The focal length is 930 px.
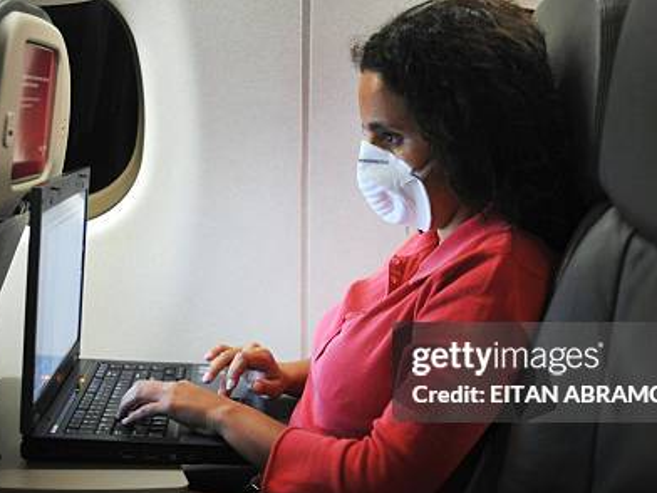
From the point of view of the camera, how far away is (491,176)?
1401mm

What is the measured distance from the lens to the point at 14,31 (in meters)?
1.19

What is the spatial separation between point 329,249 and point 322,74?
17.4 inches

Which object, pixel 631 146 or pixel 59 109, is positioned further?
pixel 59 109

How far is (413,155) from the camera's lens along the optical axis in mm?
1482

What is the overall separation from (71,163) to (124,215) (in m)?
0.27

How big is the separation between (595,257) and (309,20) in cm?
123

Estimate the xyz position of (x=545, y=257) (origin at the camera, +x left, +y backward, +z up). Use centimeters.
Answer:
(-32, -140, -2)

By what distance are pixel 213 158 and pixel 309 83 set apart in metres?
0.30

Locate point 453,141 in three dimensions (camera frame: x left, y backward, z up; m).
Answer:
(-0.19, -1.39, 0.16)

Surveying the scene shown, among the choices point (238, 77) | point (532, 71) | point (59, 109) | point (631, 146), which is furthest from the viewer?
point (238, 77)

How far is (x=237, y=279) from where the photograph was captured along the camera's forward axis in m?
2.40

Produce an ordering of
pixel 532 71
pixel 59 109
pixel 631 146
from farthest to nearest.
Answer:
pixel 59 109
pixel 532 71
pixel 631 146

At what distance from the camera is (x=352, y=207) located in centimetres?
237

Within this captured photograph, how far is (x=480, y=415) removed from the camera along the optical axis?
1295 mm

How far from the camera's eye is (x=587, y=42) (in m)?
1.31

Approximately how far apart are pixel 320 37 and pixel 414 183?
870 millimetres

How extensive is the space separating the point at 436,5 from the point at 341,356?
57 centimetres

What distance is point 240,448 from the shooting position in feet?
4.74

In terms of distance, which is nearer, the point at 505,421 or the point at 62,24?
the point at 505,421

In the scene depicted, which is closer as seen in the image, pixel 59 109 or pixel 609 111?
pixel 609 111

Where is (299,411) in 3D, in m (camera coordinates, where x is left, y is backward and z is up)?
(0.05, -1.64, -0.29)

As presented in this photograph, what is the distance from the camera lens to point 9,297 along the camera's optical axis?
2.37m
